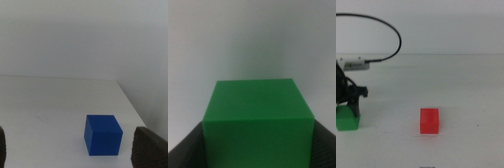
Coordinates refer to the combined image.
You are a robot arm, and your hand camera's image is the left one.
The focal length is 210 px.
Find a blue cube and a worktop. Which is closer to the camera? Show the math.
Blue cube: at (102, 134), depth ≈ 33.3 cm
Worktop: at (3, 102), depth ≈ 50.5 cm
Depths: 33.3 < 50.5
Answer: blue cube
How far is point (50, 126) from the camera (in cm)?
42.9
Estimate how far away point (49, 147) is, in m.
0.371
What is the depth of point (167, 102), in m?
0.604
